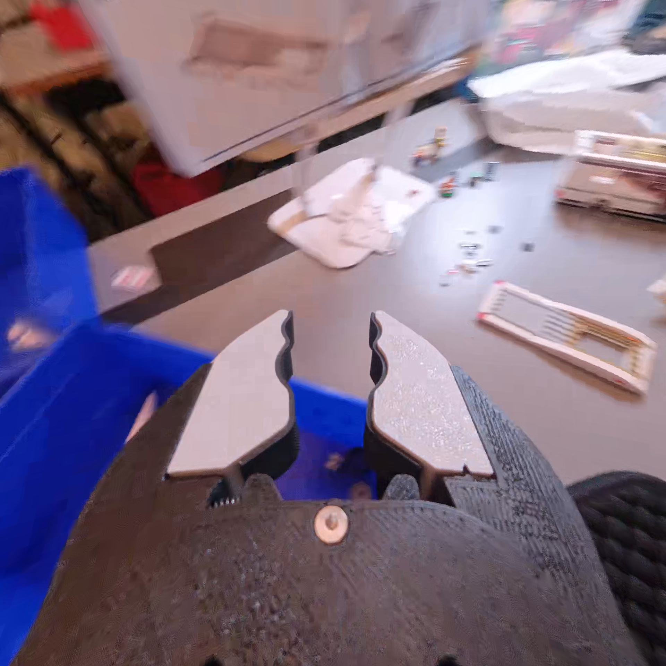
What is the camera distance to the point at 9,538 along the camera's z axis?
0.725 ft

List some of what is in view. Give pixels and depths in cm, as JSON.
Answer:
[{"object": "blue bin", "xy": [65, 414], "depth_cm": 24.1}, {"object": "boxy white lego build", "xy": [620, 173], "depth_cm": 35.4}]

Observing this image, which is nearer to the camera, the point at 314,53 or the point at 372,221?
the point at 314,53

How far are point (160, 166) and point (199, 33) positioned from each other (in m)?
1.530

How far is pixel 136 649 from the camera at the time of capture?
37mm

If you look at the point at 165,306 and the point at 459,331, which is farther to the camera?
the point at 165,306

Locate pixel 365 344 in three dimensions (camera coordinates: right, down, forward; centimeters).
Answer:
(3.7, 1.4, 32.0)

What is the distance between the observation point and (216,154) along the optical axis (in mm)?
228

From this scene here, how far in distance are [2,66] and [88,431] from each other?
1.637 metres

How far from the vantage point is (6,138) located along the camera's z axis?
7.578 ft

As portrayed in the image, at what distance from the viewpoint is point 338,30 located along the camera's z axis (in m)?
0.229

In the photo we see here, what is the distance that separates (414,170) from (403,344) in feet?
1.585

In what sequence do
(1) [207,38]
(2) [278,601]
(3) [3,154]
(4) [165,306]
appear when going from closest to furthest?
(2) [278,601], (1) [207,38], (4) [165,306], (3) [3,154]

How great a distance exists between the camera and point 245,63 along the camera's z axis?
21.1cm

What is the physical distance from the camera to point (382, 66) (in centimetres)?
25.8

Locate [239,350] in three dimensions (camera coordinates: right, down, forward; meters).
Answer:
(-0.033, 0.006, 0.099)

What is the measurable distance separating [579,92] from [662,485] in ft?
1.714

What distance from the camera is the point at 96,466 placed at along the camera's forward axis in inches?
10.66
